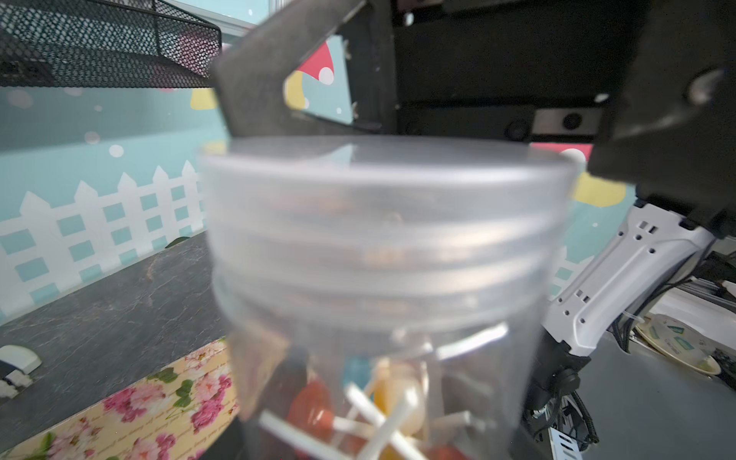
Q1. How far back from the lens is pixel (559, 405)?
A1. Estimated at 42.5 centimeters.

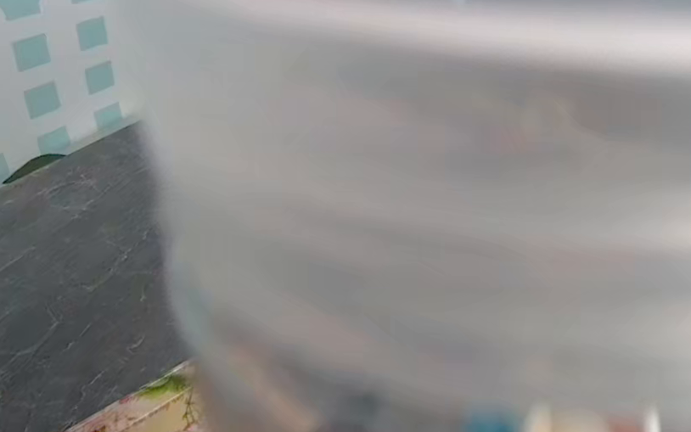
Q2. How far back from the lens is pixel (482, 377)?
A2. Estimated at 5.2 centimeters.

